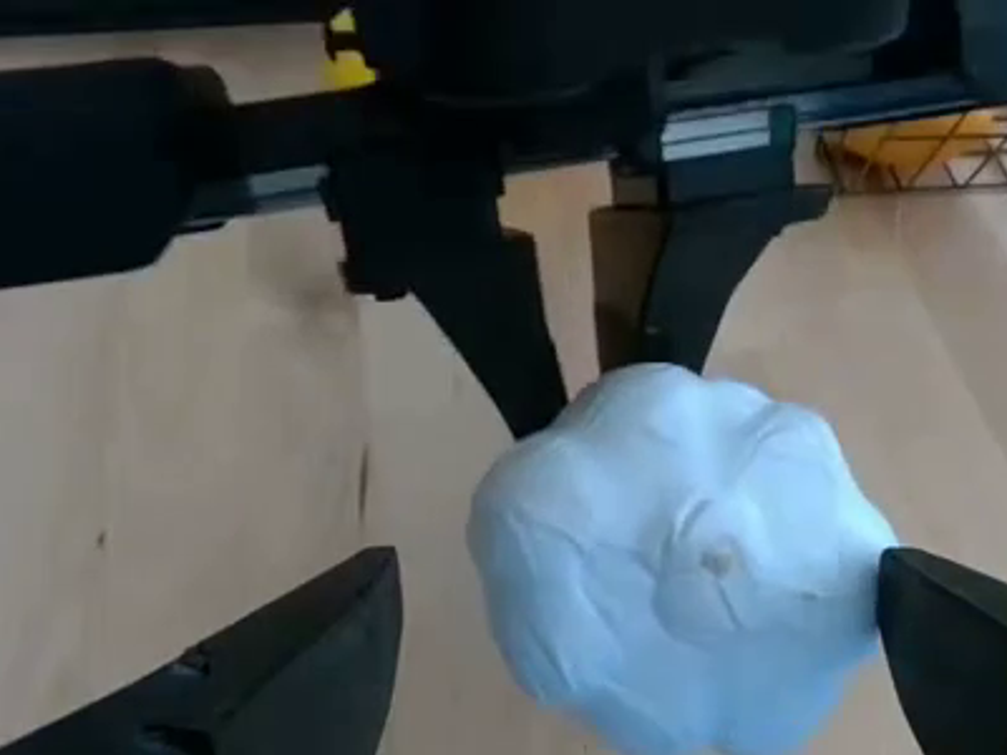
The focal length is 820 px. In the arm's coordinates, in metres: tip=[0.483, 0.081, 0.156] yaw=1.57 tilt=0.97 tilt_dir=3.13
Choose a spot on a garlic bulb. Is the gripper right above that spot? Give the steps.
Garlic bulb: pixel (680, 559)
Where the gripper would land: (636, 589)
Offset right in the image ≈ 0.005 m
Offset up in the image ≈ 0.002 m
Image right, in the arm's axes = (cos(yaw), sin(yaw)) = (cos(1.57), sin(1.57)) = (0.001, 1.000)
Image up, in the arm's axes = (-sin(yaw), cos(yaw)) = (-1.000, 0.001)
Move = offset right * image right + offset up * image up = 0.005 * (0.001, 1.000) + 0.002 * (-1.000, 0.001) = (-0.002, 0.005) m
New position = tip + move = (0.483, 0.081) + (-0.002, 0.005) = (0.481, 0.086) m
Distance to move = sqrt((-0.002)^2 + 0.005^2) = 0.005 m
Lined up (within 0.02 m)? 0.005 < 0.02, so yes
